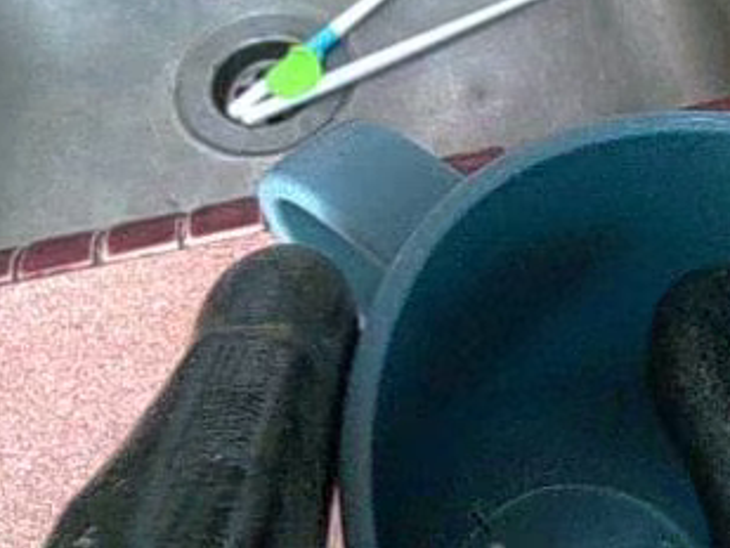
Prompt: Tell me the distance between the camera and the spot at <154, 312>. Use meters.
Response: 0.213 meters.

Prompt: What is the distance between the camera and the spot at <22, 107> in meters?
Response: 0.459 meters.

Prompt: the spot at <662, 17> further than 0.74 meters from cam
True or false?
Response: False.

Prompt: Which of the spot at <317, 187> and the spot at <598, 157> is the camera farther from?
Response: The spot at <317, 187>.

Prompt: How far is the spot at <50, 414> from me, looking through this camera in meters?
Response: 0.206 meters.

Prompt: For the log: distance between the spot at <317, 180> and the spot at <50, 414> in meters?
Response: 0.111 meters.

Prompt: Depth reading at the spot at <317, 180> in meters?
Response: 0.123 meters.

